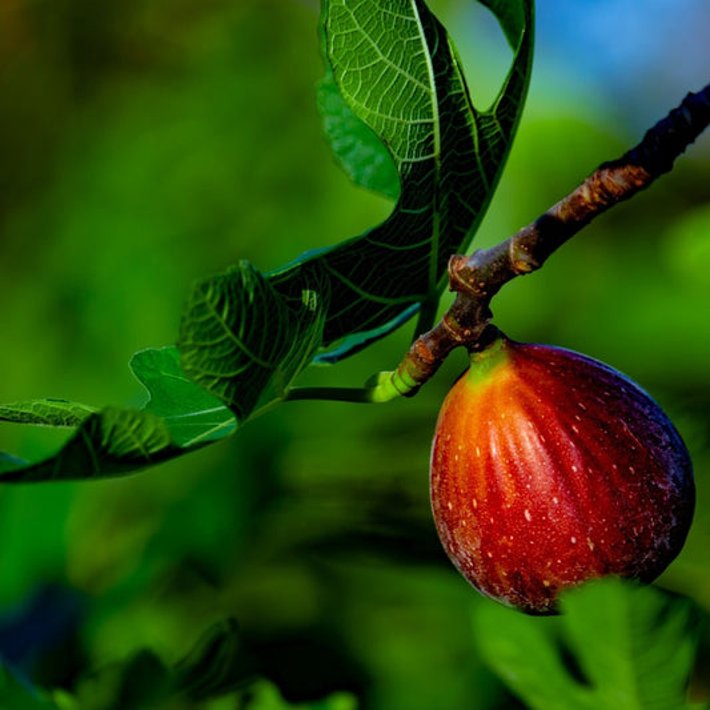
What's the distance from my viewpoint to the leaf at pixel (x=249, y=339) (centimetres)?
The leaf at pixel (x=249, y=339) sits about 26.0 centimetres away.
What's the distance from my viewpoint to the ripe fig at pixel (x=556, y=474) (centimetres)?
The ripe fig at pixel (x=556, y=474) sits about 27.0 centimetres away.
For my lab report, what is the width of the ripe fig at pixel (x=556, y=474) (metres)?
I'd estimate 0.046 metres.
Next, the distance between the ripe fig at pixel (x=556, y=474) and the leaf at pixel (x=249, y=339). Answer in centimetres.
It's about 5.9 centimetres.
